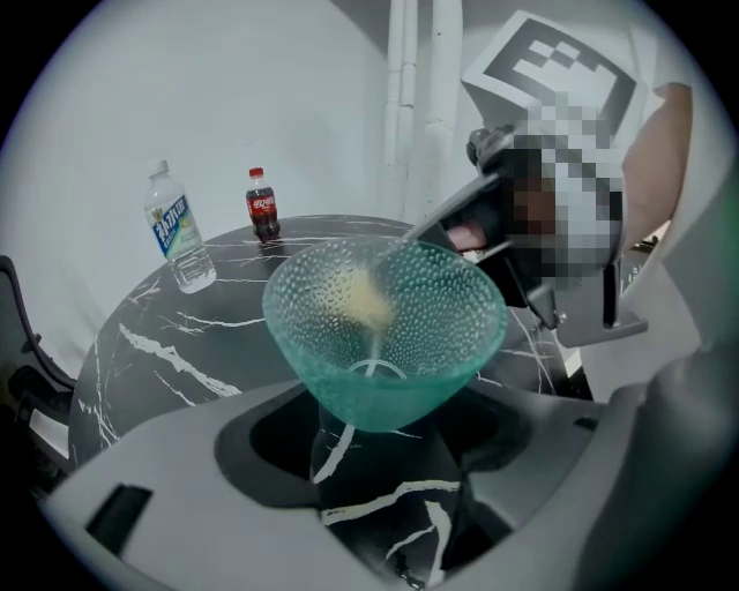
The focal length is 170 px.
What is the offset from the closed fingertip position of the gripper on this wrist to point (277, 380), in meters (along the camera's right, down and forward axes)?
(-0.083, 0.015, 0.011)

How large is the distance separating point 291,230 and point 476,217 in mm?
449

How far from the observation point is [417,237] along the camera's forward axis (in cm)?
8.3

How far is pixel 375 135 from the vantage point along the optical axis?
670 millimetres

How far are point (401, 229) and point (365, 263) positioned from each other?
398 millimetres

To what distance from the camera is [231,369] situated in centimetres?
12.1

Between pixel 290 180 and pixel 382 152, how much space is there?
37.6 centimetres

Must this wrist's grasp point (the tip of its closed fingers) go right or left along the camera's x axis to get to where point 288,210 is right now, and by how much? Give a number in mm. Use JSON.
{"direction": "left", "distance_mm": 356}

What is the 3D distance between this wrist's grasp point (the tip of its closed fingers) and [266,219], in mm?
381

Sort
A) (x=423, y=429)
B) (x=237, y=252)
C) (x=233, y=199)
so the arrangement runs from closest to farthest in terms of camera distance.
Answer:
1. (x=423, y=429)
2. (x=237, y=252)
3. (x=233, y=199)

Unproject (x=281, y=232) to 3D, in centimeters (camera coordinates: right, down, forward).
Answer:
(-23.0, -15.9, 40.2)

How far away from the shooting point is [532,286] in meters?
0.07

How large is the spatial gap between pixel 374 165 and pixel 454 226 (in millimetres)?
909

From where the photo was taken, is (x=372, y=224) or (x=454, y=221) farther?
(x=372, y=224)

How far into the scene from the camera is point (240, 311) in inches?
7.07

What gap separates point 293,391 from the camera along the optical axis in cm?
6.1

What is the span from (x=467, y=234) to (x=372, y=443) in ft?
0.43

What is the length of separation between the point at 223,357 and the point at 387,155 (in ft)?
2.28

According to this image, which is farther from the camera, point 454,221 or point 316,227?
point 316,227

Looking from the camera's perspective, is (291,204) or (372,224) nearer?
(372,224)

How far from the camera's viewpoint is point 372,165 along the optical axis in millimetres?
748

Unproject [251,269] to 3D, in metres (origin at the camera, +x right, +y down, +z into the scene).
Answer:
(-0.201, -0.042, 0.255)

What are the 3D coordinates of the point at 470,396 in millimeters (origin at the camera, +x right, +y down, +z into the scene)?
(38, 39, 56)

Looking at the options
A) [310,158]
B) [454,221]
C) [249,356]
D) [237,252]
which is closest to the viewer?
[454,221]

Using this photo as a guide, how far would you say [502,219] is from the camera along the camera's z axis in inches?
2.52

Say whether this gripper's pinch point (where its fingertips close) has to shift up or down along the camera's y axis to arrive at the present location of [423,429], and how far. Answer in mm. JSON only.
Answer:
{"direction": "down", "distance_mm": 39}

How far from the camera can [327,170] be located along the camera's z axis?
650 mm
